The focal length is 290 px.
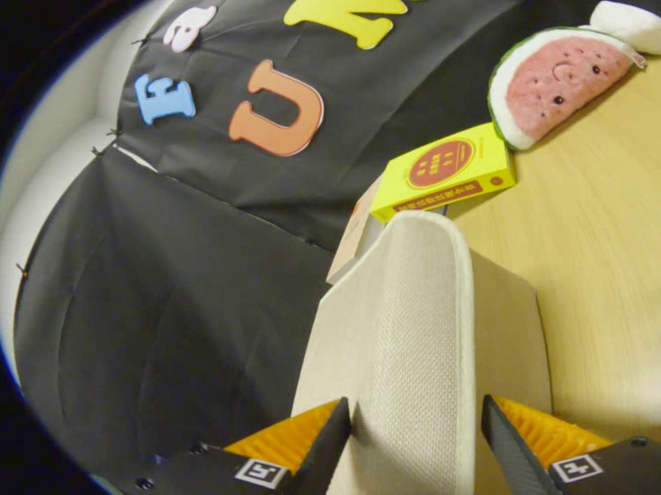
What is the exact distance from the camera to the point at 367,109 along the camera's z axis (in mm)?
691

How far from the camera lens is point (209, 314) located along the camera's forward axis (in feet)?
2.983

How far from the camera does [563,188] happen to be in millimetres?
269

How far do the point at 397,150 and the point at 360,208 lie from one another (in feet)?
0.742

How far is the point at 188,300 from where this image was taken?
0.908m

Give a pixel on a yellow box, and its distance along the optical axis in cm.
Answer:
(445, 172), 43.9 cm

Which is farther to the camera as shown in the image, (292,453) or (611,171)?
(611,171)

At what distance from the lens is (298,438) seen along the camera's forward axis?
3.62 inches

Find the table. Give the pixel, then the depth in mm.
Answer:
[611,257], 168 mm

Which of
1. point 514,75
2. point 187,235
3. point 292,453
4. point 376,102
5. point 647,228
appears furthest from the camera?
point 187,235

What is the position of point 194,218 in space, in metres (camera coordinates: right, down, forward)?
(-0.533, -0.132, 1.017)

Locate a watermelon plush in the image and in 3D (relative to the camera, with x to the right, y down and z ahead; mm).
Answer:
[557, 83], at (274, -278, 240)

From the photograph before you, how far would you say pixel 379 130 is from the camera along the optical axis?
72.8cm

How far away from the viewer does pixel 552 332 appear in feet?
0.648

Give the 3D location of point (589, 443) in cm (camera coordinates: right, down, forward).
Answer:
(8.3, 8.1, 4.6)

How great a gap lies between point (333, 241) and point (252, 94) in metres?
0.679

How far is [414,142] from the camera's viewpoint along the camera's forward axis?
71.5cm

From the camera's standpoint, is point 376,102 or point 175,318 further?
point 175,318

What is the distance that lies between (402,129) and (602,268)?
2.149ft

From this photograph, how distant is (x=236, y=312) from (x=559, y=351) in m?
0.935
